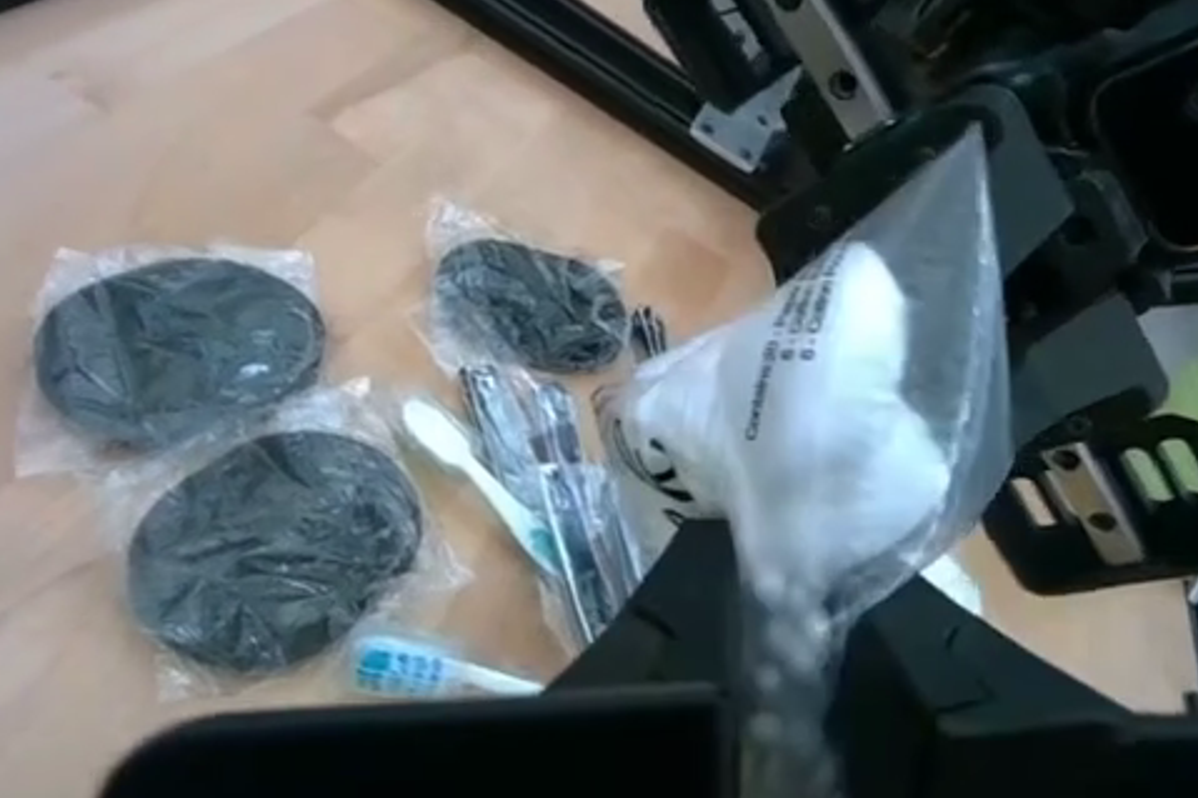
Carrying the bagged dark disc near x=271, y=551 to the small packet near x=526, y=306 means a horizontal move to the right in the frame.
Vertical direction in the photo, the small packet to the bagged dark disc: down.
